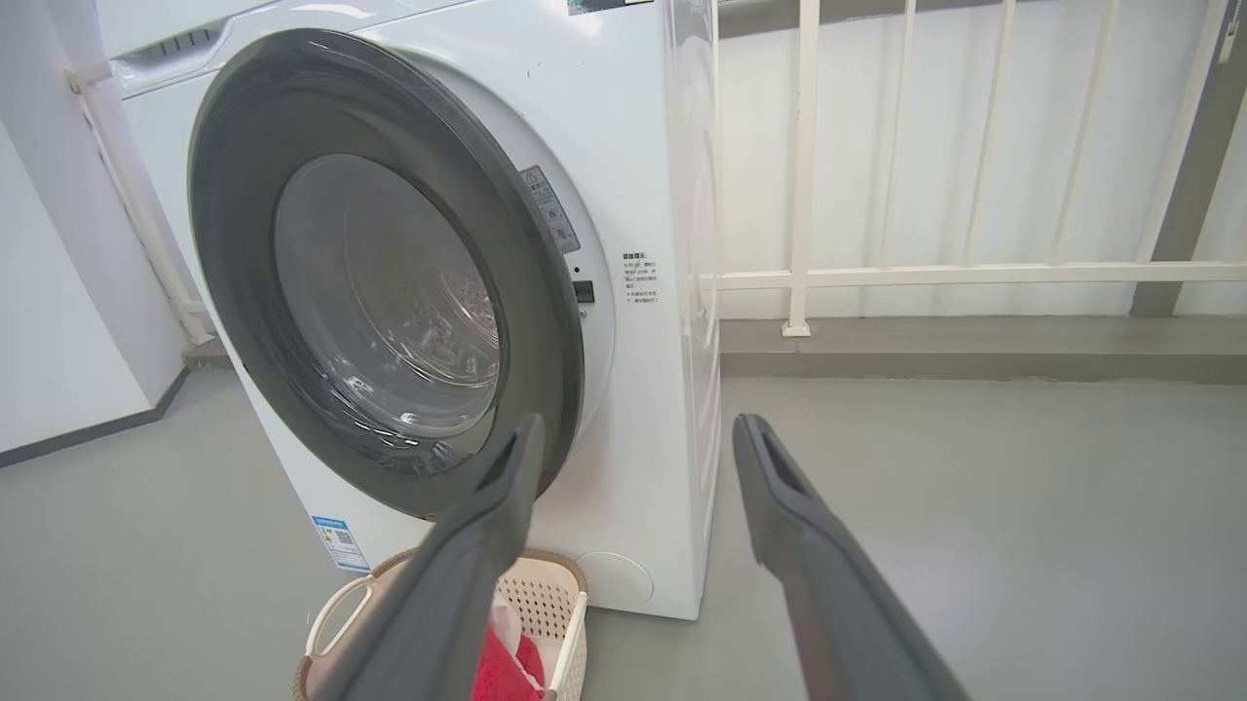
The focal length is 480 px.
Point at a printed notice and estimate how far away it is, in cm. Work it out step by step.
Pixel: (638, 266)
Opposite edges: (639, 252), (641, 303)
Size in pixels = sqrt((641 - 639)**2 + (303 - 252)**2) = 51 px
Actual size ~ 4.6 cm
Depth = focal length * actual size / size in pixels = 480 * 4.6 / 51 = 43.3 cm
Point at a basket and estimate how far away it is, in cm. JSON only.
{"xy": [543, 587], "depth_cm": 58.5}
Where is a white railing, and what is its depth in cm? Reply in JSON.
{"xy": [799, 278], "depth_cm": 122.3}
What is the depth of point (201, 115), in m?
0.427
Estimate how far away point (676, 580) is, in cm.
56.9
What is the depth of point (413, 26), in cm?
39.6
